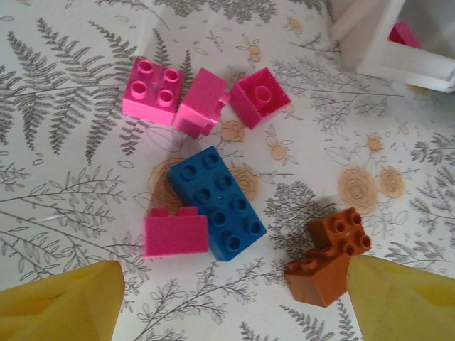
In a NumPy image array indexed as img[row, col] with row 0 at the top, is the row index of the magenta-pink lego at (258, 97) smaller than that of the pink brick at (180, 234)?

yes

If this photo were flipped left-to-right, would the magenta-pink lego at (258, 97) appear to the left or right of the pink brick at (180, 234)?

left

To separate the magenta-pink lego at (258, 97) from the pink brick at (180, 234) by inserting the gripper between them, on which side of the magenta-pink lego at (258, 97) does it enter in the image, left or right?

left

